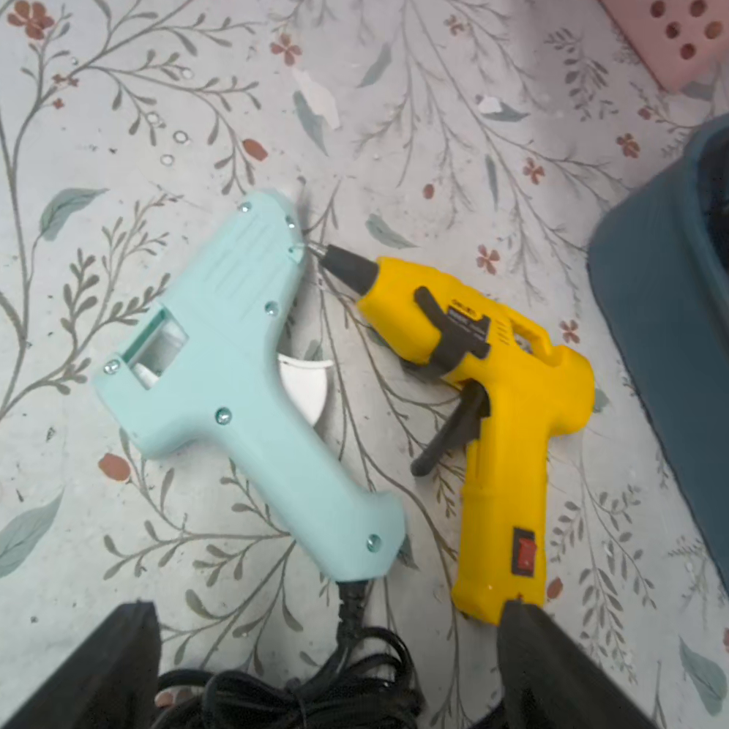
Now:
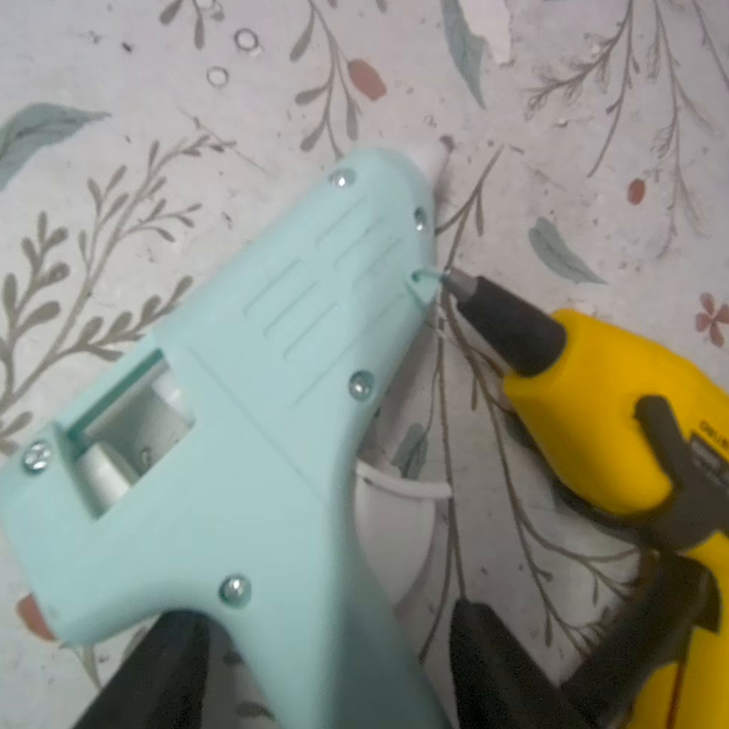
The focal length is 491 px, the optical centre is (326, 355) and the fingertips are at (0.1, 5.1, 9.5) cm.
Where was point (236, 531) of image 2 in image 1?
[218, 387]
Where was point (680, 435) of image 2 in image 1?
[438, 306]
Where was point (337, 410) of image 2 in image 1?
[260, 322]
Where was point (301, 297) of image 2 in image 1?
[233, 267]
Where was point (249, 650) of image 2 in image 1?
[234, 448]
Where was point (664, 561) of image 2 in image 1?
[462, 389]
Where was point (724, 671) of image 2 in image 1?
[495, 435]
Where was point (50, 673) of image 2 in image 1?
[122, 498]
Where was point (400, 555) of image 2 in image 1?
[309, 397]
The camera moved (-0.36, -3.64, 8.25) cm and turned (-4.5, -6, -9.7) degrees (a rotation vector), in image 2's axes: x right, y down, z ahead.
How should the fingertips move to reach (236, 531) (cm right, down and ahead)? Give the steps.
Same point in image 1: (218, 387)
Lens distortion: small
Without the rotation = (218, 387) rotated by (4.5, 6, 9.7) degrees = (270, 334)
Disparity in y = 334 − 531 = -197 px
Pixels from centre = 334 − 355 = -21 px
Depth = (focal length × move down − pixels from centre × move ahead) ÷ disparity = (491 × (-3.64) − (-21) × 8.25) ÷ (-197) = (-1787.24 − (-173.25)) ÷ (-197) = -1613.99 ÷ (-197) = 8.2 cm
Right of the camera ≈ -1.5 cm
Down from the camera ≈ 2.7 cm
Offset = (right, down, depth) − fingertips = (-1.5, 2.7, 8.2) − (0.1, 5.1, 9.5) = (-1.6, -2.4, -1.3) cm
Between the fingers? no
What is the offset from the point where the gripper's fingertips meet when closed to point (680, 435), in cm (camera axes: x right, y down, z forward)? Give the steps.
Same point in image 1: (438, 306)
Lens distortion: small
Without the rotation = (438, 306) rotated by (4.5, 6, 9.7) degrees = (505, 290)
Disparity in x = 505 − 680 = -175 px
Pixels from centre = 505 − 326 = 179 px
Depth = (focal length × move right − pixels from centre × move ahead) ÷ disparity = (491 × (-0.36) − 179 × 8.25) ÷ (-175) = (-176.76 − 1476.75) ÷ (-175) = -1653.51 ÷ (-175) = 9.4 cm
Right of the camera ≈ 6.7 cm
Down from the camera ≈ 1.4 cm
Offset = (right, down, depth) − fingertips = (6.7, 1.4, 9.4) − (0.1, 5.1, 9.5) = (6.6, -3.7, -0.1) cm
Between the fingers? no
